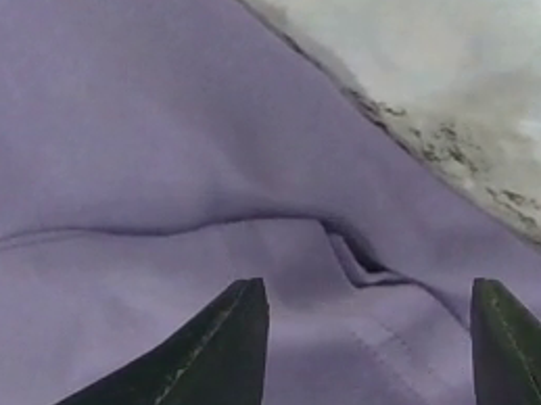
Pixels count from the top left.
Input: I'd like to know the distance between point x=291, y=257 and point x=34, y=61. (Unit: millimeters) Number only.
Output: 66
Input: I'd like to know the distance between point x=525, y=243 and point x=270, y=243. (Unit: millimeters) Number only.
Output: 58
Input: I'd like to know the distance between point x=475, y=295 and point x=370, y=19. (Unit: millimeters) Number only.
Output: 58
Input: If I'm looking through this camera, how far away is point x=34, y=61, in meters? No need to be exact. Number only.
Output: 0.17
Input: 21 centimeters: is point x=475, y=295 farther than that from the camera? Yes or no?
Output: no
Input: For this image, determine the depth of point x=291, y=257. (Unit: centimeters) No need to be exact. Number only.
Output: 18
